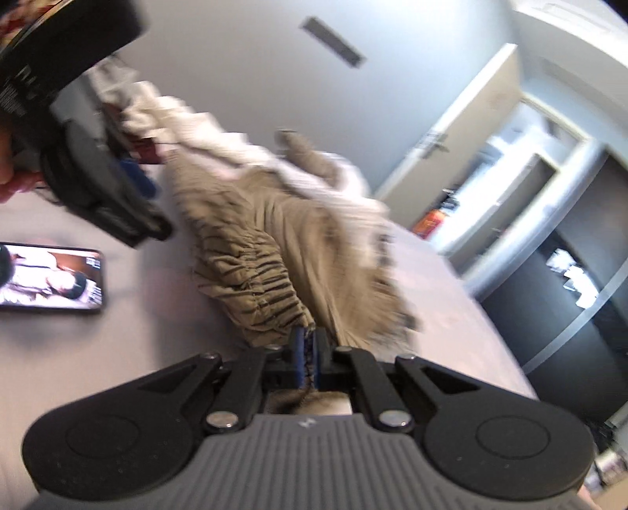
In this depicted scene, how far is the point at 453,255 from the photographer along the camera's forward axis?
3513 mm

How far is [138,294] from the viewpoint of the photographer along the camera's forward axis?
0.256 meters

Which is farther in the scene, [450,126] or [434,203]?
[434,203]

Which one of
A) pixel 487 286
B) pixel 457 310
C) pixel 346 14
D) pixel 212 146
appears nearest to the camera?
pixel 212 146

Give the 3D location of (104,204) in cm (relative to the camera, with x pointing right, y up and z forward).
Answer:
(-10.1, 3.0, 11.7)

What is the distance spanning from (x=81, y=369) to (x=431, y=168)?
94.56 inches

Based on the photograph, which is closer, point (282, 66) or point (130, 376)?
point (130, 376)

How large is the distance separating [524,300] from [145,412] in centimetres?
256.3

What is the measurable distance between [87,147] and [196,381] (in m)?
0.116

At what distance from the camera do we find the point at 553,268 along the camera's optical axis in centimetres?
174.2

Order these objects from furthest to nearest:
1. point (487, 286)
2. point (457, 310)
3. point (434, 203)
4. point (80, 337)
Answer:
point (434, 203)
point (487, 286)
point (457, 310)
point (80, 337)

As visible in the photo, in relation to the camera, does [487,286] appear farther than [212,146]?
Yes

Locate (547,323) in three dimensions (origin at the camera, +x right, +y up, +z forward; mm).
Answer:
(1857, -459, 1699)

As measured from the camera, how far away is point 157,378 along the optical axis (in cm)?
6.9

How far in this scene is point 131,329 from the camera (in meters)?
0.226

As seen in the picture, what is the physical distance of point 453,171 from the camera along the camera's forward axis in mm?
2295

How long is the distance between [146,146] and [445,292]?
1.062 meters

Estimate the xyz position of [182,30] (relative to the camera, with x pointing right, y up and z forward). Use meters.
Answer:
(-0.580, 1.075, 0.923)

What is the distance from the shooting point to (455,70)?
1515 mm

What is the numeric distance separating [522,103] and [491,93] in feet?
2.494

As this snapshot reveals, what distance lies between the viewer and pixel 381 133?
1.799m

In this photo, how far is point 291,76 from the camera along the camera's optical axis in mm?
1342

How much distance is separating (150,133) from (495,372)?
115.8cm
